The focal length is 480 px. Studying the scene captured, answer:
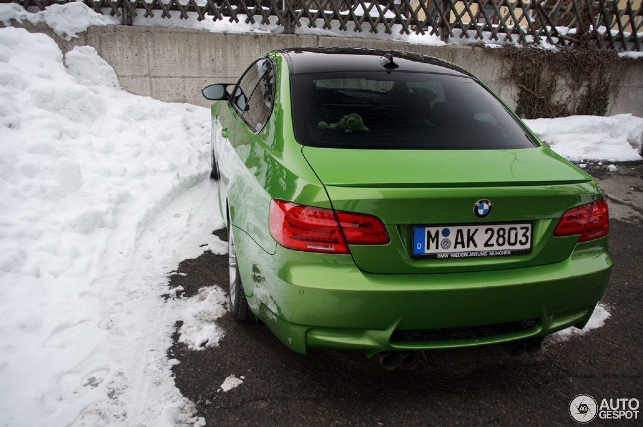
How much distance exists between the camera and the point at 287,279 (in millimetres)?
1896

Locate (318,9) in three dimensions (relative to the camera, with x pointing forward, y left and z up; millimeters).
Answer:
(8133, 47, 3431)

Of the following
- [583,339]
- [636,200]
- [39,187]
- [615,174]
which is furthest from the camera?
[615,174]

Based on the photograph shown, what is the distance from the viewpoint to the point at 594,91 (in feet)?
31.8

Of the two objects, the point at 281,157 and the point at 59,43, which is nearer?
the point at 281,157

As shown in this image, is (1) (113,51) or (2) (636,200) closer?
(2) (636,200)

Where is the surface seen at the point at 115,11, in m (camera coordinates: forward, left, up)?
(7.29, 3.11, 3.05)

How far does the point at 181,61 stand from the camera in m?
7.65

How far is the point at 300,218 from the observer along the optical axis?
1.88m

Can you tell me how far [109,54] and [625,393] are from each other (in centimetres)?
757

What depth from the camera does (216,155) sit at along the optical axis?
178 inches

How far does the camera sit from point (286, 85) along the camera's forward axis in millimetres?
2598

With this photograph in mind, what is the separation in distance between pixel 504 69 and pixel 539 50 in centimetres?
76

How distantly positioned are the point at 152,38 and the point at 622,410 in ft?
24.5

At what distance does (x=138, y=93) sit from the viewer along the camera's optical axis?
298 inches

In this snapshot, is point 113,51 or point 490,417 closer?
point 490,417

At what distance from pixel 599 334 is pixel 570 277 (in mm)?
1039

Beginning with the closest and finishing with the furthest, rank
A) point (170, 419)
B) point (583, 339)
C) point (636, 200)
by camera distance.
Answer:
point (170, 419) < point (583, 339) < point (636, 200)

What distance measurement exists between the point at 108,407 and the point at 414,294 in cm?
138

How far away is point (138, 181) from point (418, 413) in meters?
3.40

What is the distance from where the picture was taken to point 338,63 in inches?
111

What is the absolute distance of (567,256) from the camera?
82.6 inches

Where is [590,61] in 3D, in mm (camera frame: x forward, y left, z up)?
(9492, -5289, 2997)
